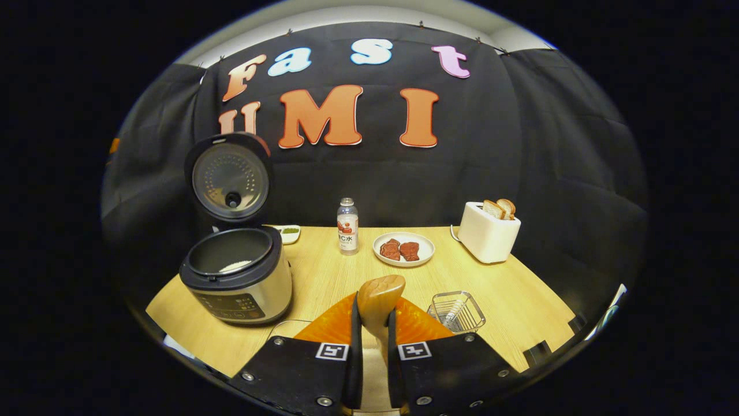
> Work out how far the rice cooker at pixel <236, 278> is from the camera's viewpoint. No need to be exact.
Depth: 216 mm.
> Who's closer to the camera, the surface at <294, 243> or the surface at <234, 247>?
The surface at <234, 247>, I think.
> How much distance lies between the rice cooker at pixel <236, 278> and the surface at <343, 145>, point to point? No need to be exact.
675 mm or so.
